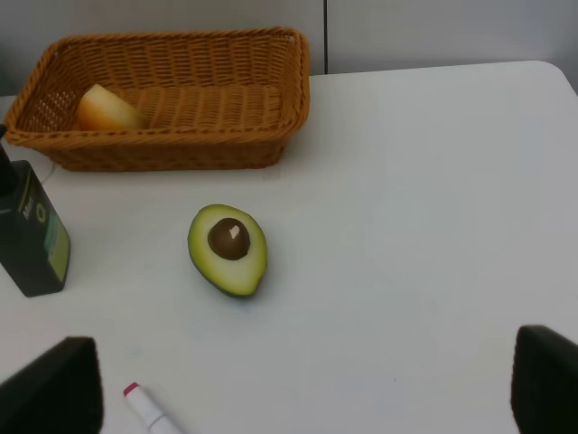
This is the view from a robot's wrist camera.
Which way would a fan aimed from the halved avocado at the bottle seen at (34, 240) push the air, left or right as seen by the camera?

left

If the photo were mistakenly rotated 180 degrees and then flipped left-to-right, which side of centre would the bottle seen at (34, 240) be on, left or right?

left

